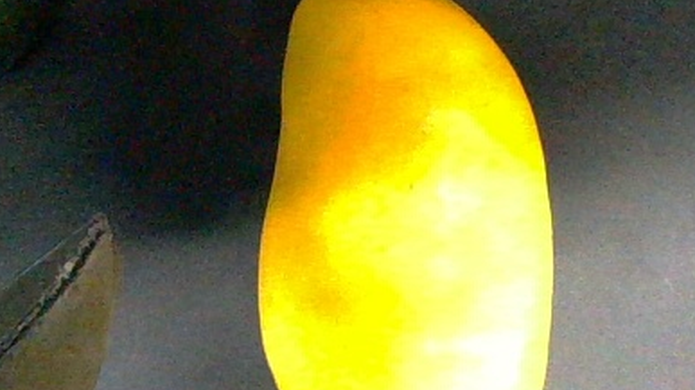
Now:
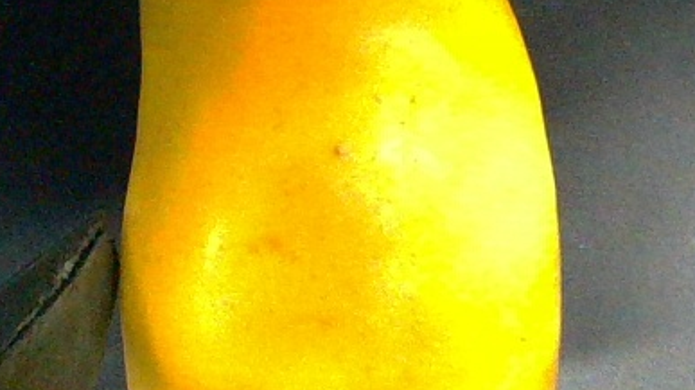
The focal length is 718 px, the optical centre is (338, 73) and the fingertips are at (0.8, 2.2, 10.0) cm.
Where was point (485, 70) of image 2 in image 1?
[507, 144]
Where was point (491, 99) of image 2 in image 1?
[510, 163]
